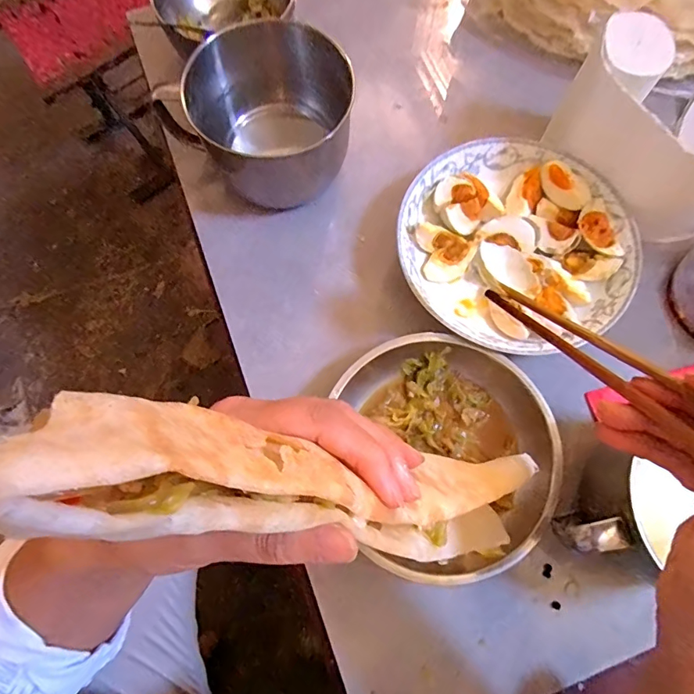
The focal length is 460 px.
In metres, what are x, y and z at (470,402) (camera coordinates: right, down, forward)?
(0.109, 0.049, 0.404)

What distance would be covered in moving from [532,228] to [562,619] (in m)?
0.33

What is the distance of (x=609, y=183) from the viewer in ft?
1.41

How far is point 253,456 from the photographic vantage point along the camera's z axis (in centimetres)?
13.9

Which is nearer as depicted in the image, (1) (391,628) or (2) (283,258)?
(1) (391,628)

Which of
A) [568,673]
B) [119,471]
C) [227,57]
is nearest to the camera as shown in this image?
[119,471]

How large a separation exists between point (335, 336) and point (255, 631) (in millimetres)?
601

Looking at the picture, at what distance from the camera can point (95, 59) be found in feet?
2.82

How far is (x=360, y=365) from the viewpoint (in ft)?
1.25

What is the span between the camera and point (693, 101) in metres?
0.51

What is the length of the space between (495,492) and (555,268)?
258 mm

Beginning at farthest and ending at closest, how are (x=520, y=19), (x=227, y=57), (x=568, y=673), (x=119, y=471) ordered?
(x=520, y=19) > (x=227, y=57) > (x=568, y=673) > (x=119, y=471)

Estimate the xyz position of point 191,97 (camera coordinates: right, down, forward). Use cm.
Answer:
(-14.6, -23.4, 42.8)

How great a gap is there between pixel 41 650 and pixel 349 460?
0.23 meters

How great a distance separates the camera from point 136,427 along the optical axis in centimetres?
11.8

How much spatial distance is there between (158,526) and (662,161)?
444 mm

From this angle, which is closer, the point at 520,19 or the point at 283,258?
the point at 283,258

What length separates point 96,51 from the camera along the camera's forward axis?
858 millimetres

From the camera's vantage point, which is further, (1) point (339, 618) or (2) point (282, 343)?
(2) point (282, 343)

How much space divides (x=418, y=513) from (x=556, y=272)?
1.004 ft

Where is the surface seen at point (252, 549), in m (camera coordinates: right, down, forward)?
(-0.034, 0.072, 0.161)

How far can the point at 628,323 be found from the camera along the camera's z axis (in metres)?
0.46

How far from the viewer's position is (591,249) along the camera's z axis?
0.42 meters
